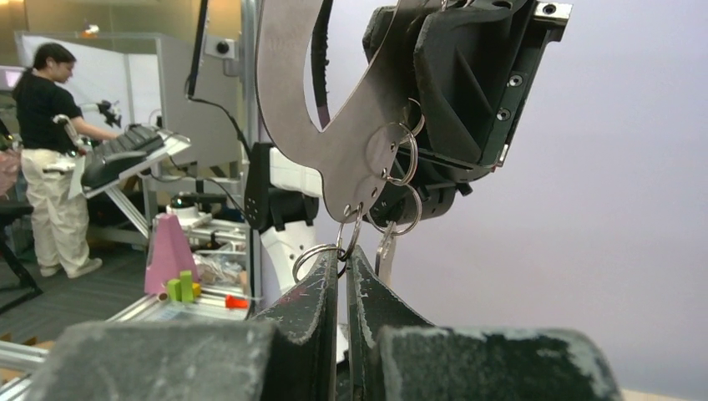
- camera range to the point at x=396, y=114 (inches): 6.7
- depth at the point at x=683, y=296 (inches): 25.5
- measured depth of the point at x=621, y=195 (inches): 24.9
